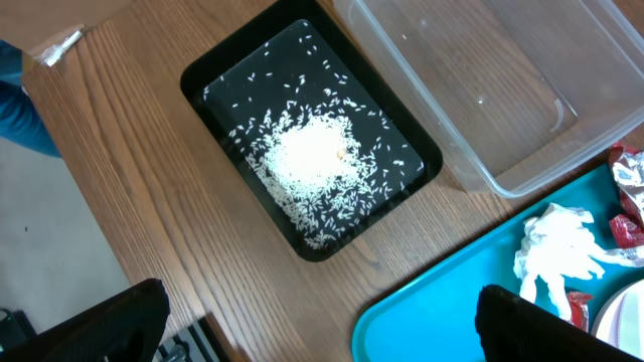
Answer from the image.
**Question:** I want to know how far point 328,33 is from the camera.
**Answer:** 403 mm

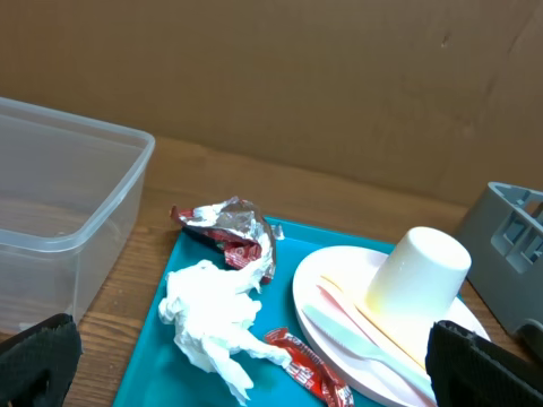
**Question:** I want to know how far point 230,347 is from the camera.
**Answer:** 253 mm

